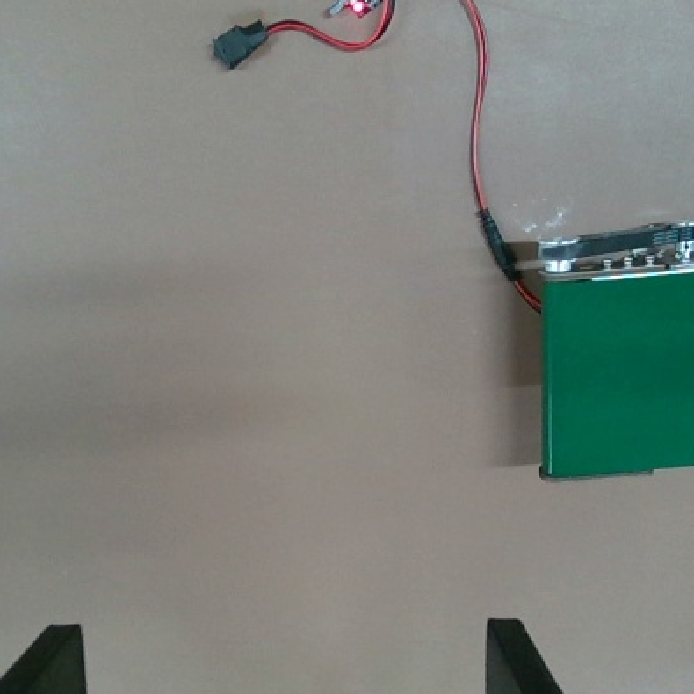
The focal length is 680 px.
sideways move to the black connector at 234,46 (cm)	5.8 to the left
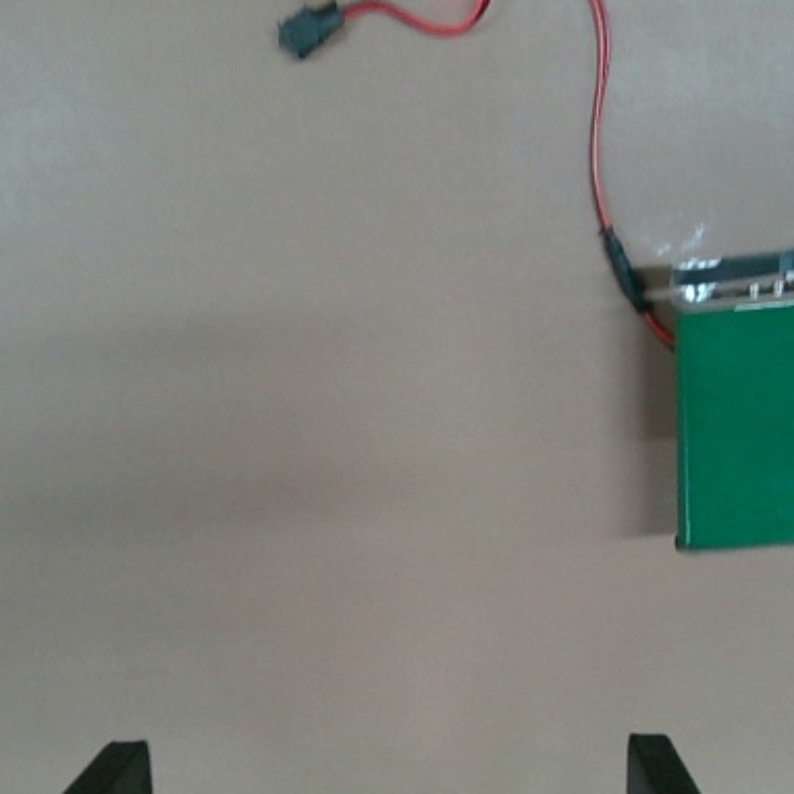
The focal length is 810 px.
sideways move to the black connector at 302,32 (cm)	7.2 to the left
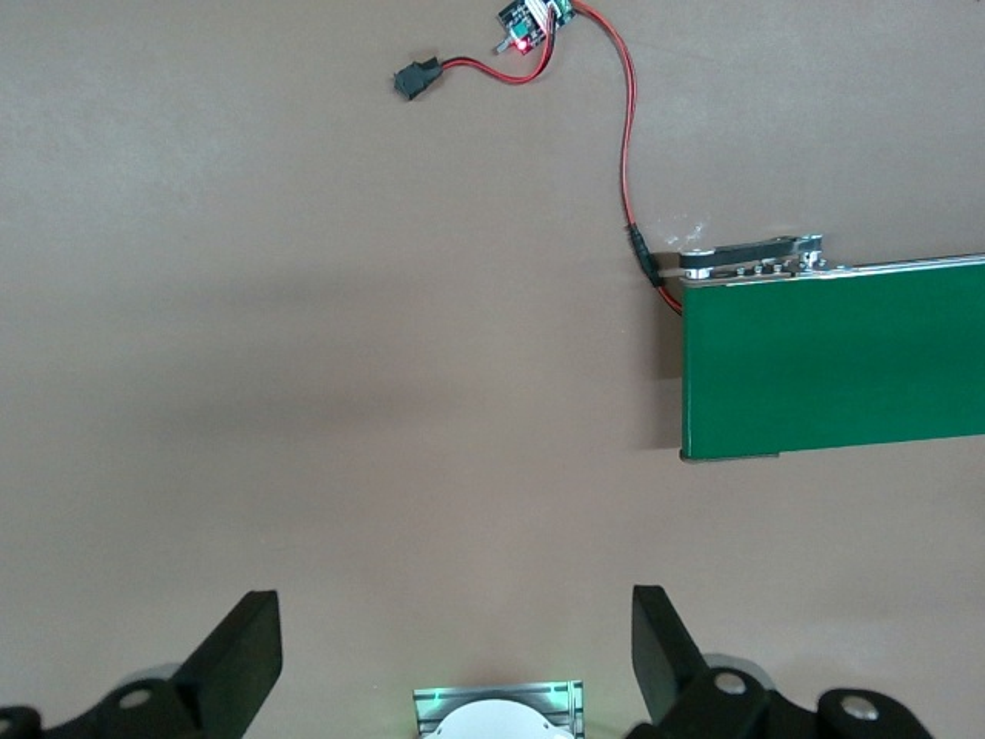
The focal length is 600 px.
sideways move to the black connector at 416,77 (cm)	5.4 to the left
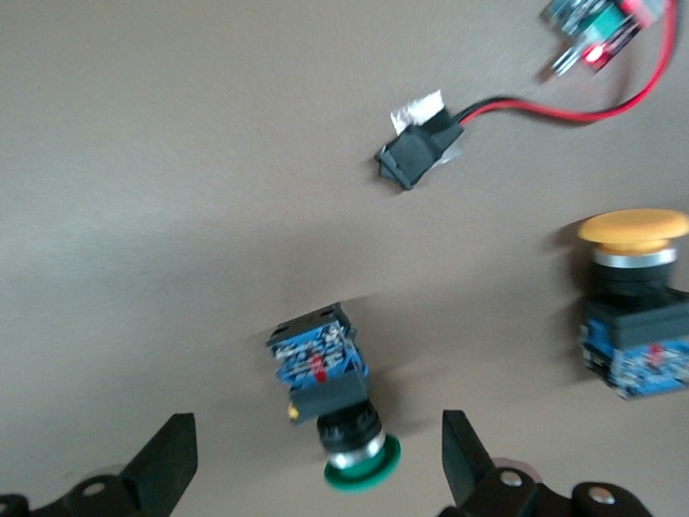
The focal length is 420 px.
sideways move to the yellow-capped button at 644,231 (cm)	13.2 to the right
